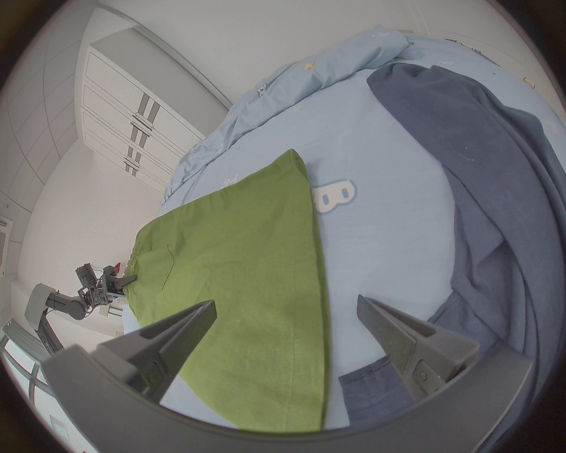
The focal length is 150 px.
Q1. How far would I have to move to get from the spot at [376, 255] to the spot at [361, 255] in a straight line? [mm]
A1. 11

Q2. How far would I have to move to get from the spot at [368, 354] to the spot at [172, 121] in a straight line? [mm]
A2. 1544

Q3. How far would I have to move to get from the spot at [397, 253] to the spot at [286, 311] in a straight line? [mm]
A3. 90

Q4. Depth reading at the spot at [397, 253]? [mm]
A4. 87

Q5. How far back from the spot at [361, 255] is the spot at [201, 293] along the optical axis? [mm]
A5. 56

Q6. If I'm looking through this camera, how far away is the spot at [368, 354]? [mm]
A6. 68

